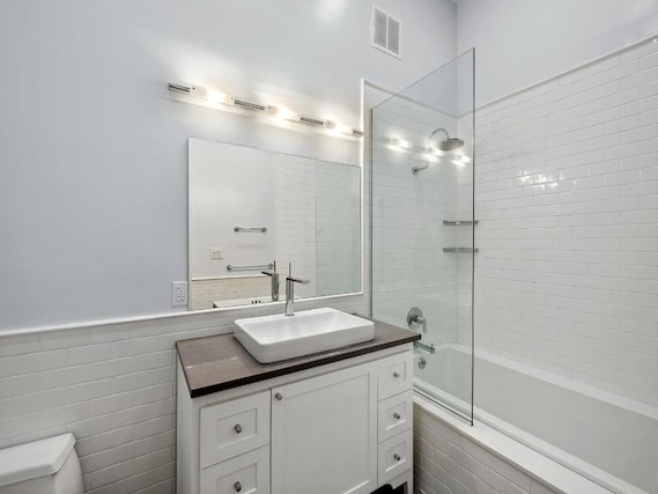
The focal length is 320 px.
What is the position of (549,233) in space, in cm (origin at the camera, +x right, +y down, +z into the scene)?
(146, -9, 203)

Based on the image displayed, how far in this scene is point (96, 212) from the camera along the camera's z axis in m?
1.40

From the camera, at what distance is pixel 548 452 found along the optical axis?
1.31 metres

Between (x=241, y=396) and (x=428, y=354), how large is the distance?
1.20 meters

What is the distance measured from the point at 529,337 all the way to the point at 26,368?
8.96 ft

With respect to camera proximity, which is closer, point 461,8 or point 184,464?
point 184,464

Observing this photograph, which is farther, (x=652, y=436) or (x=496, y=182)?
(x=496, y=182)

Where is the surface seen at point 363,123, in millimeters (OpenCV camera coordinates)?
(244, -853, 2166)

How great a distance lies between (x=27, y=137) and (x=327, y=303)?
160 cm

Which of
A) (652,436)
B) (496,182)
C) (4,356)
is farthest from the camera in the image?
(496,182)

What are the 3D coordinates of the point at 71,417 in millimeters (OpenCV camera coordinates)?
(-1067, 705, 1351)

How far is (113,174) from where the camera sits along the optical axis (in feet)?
4.70

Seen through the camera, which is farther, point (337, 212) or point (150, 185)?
point (337, 212)

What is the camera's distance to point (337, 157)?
2081 mm

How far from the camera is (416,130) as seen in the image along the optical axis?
2.01 m

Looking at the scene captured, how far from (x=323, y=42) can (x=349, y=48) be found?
21 cm

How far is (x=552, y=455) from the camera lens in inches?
51.1

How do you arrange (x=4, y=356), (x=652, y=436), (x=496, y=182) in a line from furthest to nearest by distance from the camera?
1. (x=496, y=182)
2. (x=652, y=436)
3. (x=4, y=356)

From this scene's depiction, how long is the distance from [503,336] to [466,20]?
8.41ft

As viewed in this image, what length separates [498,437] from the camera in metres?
1.43

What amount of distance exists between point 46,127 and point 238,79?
872mm

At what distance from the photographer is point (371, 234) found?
7.33 feet

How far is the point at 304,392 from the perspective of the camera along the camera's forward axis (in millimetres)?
1286
